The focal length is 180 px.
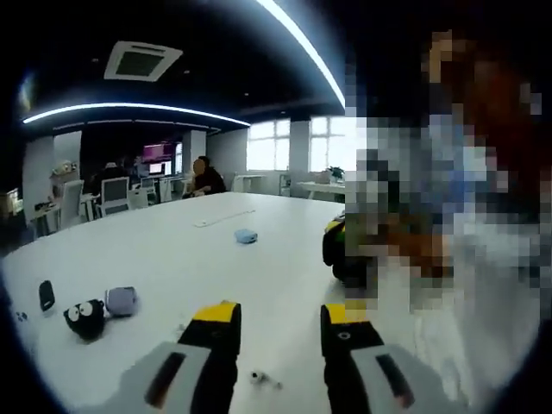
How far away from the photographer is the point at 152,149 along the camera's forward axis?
94.64 inches

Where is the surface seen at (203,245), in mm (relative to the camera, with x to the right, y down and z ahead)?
(-187, 66, 418)

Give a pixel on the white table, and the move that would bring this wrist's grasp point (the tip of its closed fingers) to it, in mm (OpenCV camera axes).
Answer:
[172,259], offset (-227, 36, 211)

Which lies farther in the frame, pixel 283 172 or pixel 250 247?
pixel 283 172

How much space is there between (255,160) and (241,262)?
17.643 ft

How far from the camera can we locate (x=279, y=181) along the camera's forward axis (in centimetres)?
506.1

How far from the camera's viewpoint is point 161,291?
228 millimetres

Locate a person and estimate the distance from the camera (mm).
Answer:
(205, 176), 2553 mm

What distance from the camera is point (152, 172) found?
259.5cm

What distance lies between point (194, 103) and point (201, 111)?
1.433ft

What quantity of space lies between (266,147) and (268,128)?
0.602 m

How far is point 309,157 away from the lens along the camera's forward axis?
4702mm

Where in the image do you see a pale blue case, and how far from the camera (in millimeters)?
(246,235), 440 millimeters

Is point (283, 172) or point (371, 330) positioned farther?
point (283, 172)

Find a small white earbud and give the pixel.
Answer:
[259,377]

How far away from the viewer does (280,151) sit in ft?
16.409

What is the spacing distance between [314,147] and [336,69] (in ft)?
8.410

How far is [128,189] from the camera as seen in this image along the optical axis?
1.793m

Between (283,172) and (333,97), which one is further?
(283,172)

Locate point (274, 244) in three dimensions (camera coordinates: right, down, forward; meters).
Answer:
(-0.013, 0.063, 0.438)

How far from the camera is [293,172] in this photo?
16.210 feet

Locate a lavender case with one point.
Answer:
[121, 300]
